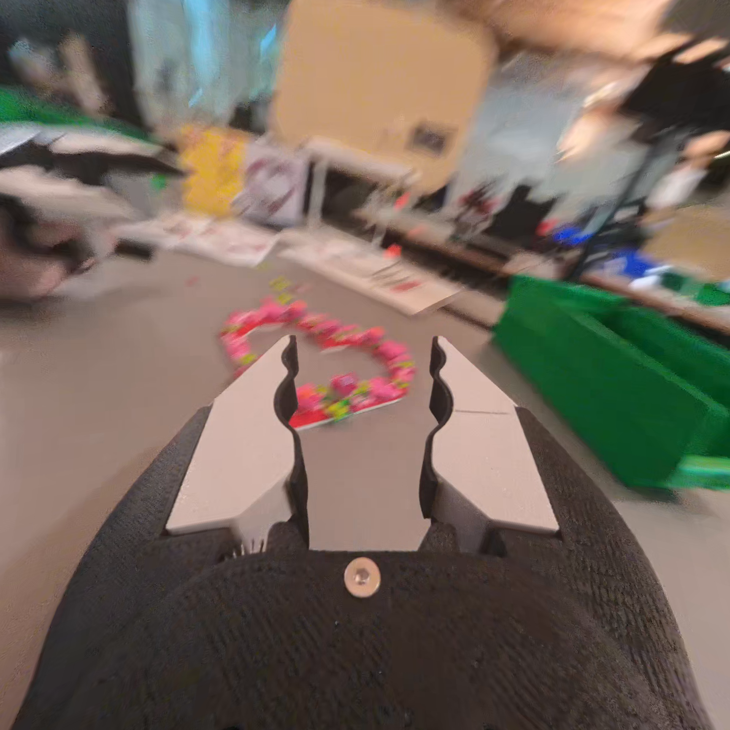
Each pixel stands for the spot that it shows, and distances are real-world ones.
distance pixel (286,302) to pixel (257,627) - 39.1 centimeters.
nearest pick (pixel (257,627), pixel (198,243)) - Pixel (257,627).
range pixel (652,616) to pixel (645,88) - 66.9 centimeters.
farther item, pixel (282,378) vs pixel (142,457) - Pixel (142,457).
